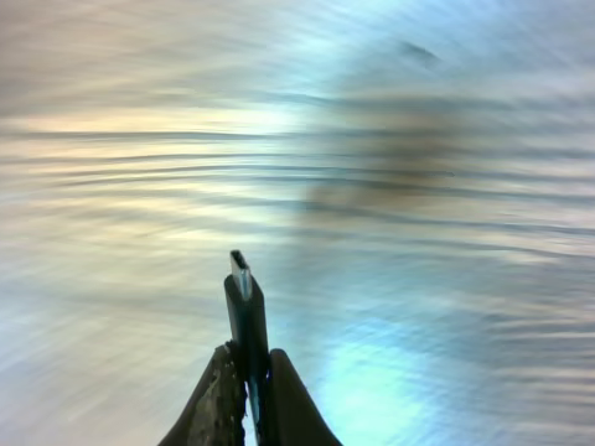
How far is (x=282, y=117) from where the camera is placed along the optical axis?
132 millimetres

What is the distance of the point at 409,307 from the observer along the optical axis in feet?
0.462

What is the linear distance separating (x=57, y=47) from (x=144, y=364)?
0.133m

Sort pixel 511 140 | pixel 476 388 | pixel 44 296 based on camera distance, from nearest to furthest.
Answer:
pixel 511 140, pixel 476 388, pixel 44 296

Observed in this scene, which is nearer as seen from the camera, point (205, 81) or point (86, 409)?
point (205, 81)

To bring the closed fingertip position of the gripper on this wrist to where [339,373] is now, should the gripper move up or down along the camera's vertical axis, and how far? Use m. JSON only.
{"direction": "down", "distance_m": 0.022}

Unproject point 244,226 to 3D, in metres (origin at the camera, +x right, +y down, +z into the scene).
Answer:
(-0.019, 0.001, 0.145)

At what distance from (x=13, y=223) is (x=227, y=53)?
0.399 feet

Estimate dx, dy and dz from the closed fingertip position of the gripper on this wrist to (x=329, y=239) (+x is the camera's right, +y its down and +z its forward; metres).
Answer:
(0.019, -0.029, 0.046)

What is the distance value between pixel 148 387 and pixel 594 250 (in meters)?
0.173

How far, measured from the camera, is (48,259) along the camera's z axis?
166 millimetres

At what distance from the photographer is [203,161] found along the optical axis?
0.464 feet

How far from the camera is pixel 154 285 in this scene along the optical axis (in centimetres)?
15.9

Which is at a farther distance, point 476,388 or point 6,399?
point 6,399

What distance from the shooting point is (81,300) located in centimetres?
16.8

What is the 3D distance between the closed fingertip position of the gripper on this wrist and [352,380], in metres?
0.069

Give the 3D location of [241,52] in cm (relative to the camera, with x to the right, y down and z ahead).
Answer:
(-1.9, -5.6, 13.0)

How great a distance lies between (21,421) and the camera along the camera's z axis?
0.197m

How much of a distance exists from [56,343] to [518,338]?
190 mm

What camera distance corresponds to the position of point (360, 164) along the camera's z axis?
132mm

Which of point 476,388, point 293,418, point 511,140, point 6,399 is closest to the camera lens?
point 293,418

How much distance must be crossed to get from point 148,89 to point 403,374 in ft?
0.449

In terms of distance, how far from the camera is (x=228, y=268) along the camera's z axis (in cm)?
15.0

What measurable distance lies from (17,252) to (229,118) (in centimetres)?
11.8

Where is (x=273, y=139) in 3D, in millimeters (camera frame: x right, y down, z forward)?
(-8, -28, 135)

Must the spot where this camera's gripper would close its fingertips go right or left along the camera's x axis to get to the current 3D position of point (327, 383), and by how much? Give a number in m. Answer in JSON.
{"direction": "right", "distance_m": 0.020}

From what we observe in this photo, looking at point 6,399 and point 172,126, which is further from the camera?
point 6,399
